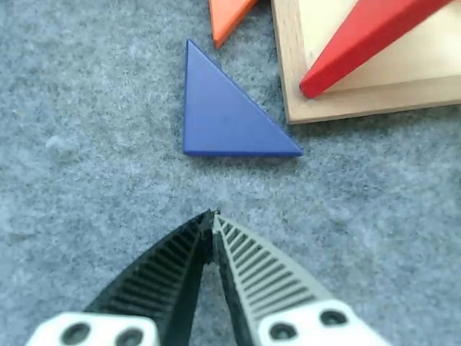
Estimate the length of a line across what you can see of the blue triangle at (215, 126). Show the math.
True span ≈ 3.2 cm
Opposite edges: (189, 154), (246, 95)
Span in pixels = √((246 - 189)² + (154 - 95)²) = 82 px
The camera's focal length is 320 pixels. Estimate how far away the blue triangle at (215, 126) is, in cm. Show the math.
Distance from the camera = focal length × true span / span in pixels = 320 × 3.2 / 82 = 12.5 cm
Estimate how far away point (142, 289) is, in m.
0.09
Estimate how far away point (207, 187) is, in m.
0.13
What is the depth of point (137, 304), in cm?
8.4
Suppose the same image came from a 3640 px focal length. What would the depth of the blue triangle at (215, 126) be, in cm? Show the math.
Distance from the camera = focal length × true span / span in pixels = 3640 × 3.2 / 82 = 142.0 cm
